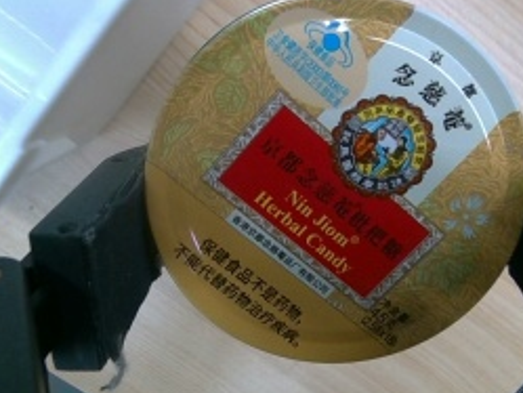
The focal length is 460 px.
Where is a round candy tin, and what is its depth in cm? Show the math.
Location: (339, 154)
Opposite edges: (173, 95), (508, 262)
Size in the image = sqrt((508 - 173)**2 + (262 - 95)**2) = 374 px
Physical size ~ 6.7 cm
Depth = focal length * physical size / size in the image = 460 * 6.7 / 374 = 8.2 cm
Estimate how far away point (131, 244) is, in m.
0.078
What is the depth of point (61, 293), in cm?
6.7
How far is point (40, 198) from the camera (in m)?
0.241
